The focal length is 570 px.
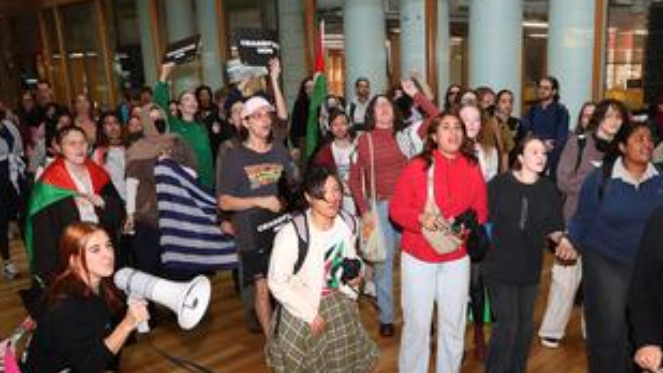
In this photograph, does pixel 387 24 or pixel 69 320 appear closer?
pixel 69 320

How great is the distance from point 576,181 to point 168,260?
311 centimetres

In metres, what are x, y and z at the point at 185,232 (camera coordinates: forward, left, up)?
(4.34, 1.02, -0.33)

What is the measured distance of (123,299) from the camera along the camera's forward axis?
2.76 m

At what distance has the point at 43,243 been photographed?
3775mm

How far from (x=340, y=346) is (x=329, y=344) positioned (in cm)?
6

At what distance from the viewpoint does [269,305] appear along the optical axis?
419cm

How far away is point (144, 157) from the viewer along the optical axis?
4.50m

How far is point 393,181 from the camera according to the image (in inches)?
165

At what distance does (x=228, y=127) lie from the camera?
21.2 feet

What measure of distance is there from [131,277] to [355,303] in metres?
1.24

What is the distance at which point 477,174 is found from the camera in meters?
3.24

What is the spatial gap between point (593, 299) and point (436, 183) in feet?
4.02

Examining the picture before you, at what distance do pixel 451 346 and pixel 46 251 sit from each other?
2.55 m

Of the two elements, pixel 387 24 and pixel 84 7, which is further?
pixel 84 7

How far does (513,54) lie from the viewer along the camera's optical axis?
273 inches

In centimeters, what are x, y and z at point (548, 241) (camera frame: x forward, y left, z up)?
(338, -136, -34)

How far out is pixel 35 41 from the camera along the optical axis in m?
16.2

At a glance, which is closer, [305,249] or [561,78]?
[305,249]

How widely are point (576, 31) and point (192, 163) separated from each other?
14.8ft

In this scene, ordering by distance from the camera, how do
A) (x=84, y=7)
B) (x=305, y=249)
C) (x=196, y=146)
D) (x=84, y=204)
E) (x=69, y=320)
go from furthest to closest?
1. (x=84, y=7)
2. (x=196, y=146)
3. (x=84, y=204)
4. (x=305, y=249)
5. (x=69, y=320)

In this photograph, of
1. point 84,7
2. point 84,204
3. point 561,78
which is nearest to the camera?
point 84,204

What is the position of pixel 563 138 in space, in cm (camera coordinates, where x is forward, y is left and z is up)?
(588, -255, 53)
